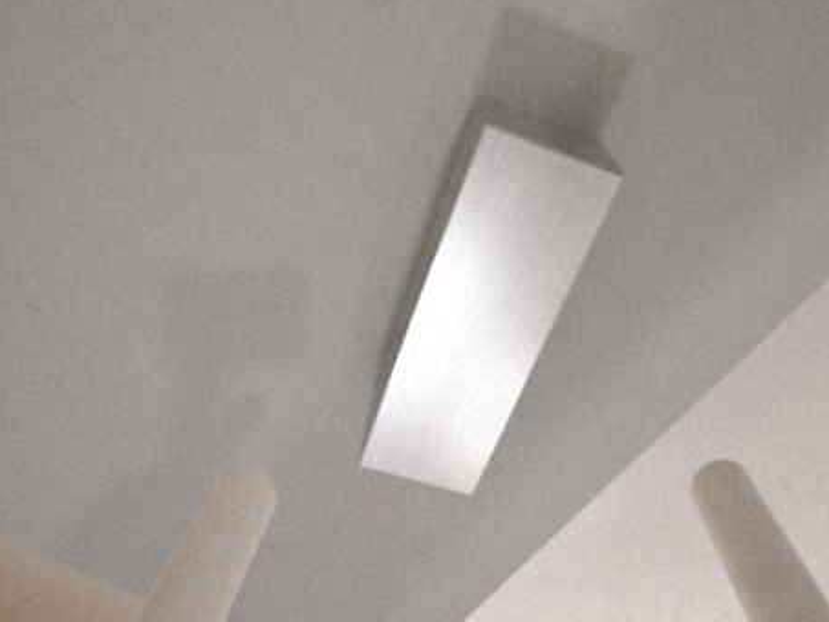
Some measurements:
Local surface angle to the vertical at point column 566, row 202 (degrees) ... 90 degrees
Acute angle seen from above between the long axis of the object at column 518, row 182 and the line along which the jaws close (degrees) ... 69 degrees
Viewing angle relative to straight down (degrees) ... 28 degrees
